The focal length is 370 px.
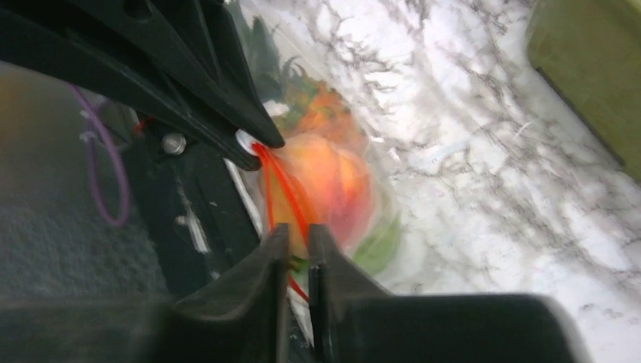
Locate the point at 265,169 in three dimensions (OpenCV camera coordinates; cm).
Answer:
(-2.6, -0.6, 17.6)

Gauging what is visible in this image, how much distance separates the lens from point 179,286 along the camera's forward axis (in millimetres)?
426

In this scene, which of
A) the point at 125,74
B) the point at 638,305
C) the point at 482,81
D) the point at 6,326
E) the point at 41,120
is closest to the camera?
the point at 6,326

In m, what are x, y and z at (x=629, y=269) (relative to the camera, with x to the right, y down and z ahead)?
(0.280, 0.080, 0.334)

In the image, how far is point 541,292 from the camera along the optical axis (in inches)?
13.58

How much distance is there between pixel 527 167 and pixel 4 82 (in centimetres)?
75.1

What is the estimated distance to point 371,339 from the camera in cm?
3.8

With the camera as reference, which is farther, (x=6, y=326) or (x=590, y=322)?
(x=590, y=322)

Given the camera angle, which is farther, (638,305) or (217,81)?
(638,305)

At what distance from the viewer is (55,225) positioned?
487mm

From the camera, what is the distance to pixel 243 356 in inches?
2.50

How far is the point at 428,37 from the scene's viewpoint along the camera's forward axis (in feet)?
1.429

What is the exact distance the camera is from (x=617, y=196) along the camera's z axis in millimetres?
351

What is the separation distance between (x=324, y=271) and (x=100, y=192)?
1.587 feet

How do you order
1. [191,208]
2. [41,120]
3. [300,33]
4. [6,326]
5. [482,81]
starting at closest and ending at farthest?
[6,326] < [482,81] < [191,208] < [300,33] < [41,120]

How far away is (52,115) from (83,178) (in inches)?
4.92

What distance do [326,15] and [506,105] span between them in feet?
0.805

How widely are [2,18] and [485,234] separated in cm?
38.0

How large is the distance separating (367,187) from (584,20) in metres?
0.227

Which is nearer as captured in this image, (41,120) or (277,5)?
(277,5)

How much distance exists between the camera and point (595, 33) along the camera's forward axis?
0.275 m

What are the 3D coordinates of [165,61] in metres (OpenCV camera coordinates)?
(-0.060, -0.046, 0.142)

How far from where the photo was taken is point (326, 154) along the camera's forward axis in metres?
0.192
